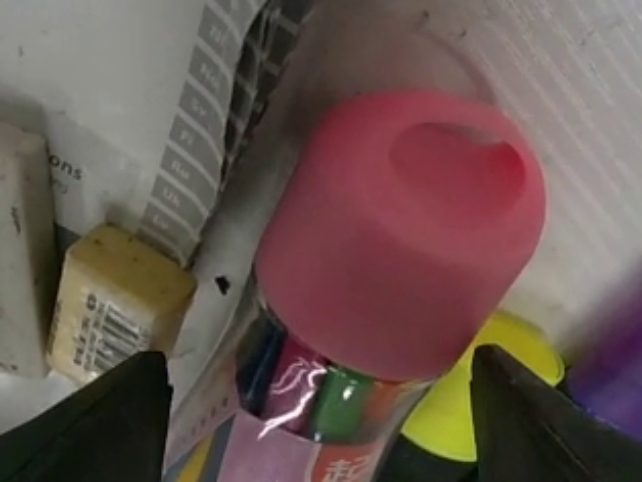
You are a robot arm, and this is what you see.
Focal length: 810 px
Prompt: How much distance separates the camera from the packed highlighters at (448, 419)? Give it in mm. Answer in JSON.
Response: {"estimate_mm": 174}

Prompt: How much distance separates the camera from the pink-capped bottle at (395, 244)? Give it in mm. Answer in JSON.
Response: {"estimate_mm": 117}

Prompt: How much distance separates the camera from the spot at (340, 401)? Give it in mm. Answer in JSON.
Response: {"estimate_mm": 137}

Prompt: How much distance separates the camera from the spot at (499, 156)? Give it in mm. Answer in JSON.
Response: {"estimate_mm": 121}

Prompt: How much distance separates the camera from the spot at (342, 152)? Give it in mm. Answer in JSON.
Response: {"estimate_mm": 119}

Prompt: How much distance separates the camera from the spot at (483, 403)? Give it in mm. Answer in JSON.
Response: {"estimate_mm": 133}

